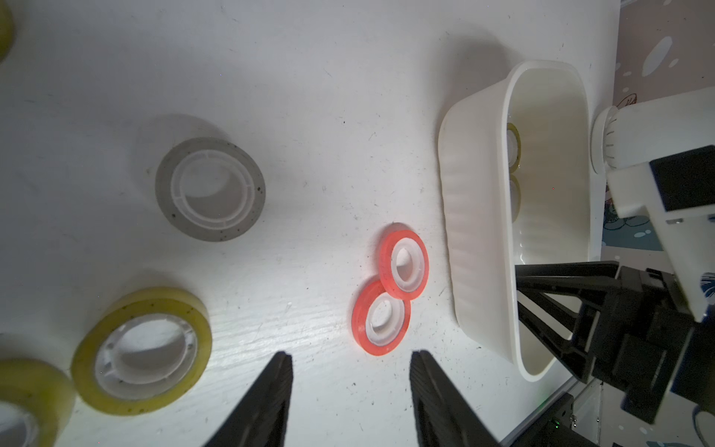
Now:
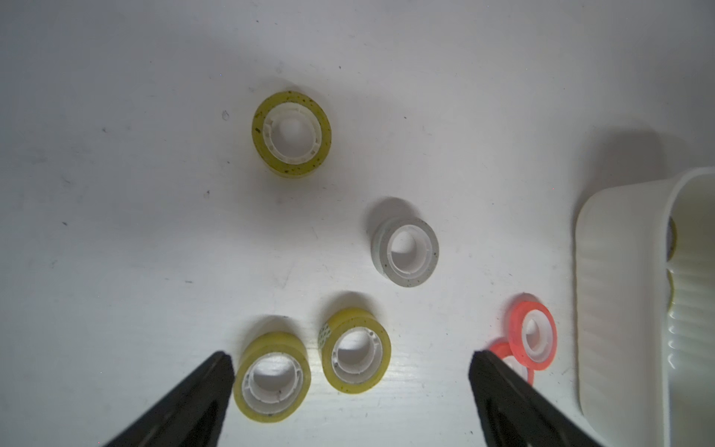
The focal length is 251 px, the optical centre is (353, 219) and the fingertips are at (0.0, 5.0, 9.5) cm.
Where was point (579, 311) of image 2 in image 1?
[448, 231]
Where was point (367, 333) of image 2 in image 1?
[169, 319]
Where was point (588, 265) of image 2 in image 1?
[451, 182]
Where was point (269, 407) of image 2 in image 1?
out of view
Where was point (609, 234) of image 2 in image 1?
[464, 145]
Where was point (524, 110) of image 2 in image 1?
out of view
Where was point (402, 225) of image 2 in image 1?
[191, 151]
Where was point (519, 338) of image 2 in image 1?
[389, 271]
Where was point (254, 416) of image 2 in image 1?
out of view
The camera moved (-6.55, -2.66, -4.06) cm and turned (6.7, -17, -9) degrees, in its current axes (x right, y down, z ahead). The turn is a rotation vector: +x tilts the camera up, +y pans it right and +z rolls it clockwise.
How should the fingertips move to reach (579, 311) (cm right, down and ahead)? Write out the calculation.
Match in image 1: (448, 231)
Lens distortion: small
Without the rotation = (448, 231) rotated by (-6.7, 17, 9) degrees = (543, 290)
Shift in x = 543 - 579 = -36 px
Pixels from centre = 543 - 353 = 190 px
Depth = (focal length * move right - pixels from centre * move ahead) / shift = (251 * (-6.55) - 190 * (-4.06)) / (-36) = (-1644.05 - (-771.4)) / (-36) = -872.65 / (-36) = 24.2 cm
Right of the camera: about 21.9 cm
Down from the camera: about 8.3 cm
Offset = (right, down, depth) - fingertips = (21.9, 8.3, 24.2) - (0.0, 5.0, 9.5) = (21.9, 3.3, 14.7) cm
Is that point where the fingertips would close? no
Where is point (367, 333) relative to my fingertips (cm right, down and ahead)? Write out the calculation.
Match in image 1: (169, 319)
Lens distortion: small
Without the rotation = (169, 319) rotated by (-6.7, 17, 9) degrees = (247, 314)
Shift in x = 247 - 367 = -120 px
Pixels from centre = 247 - 353 = -106 px
Depth = (focal length * move right - pixels from centre * move ahead) / shift = (251 * (-6.55) - (-106) * (-4.06)) / (-120) = (-1644.05 - 430.36) / (-120) = -2074.41 / (-120) = 17.3 cm
Right of the camera: about 1.0 cm
Down from the camera: about 7.3 cm
Offset = (right, down, depth) - fingertips = (1.0, 7.3, 17.3) - (0.0, 5.0, 9.5) = (1.0, 2.3, 7.8) cm
Is that point where the fingertips would close? no
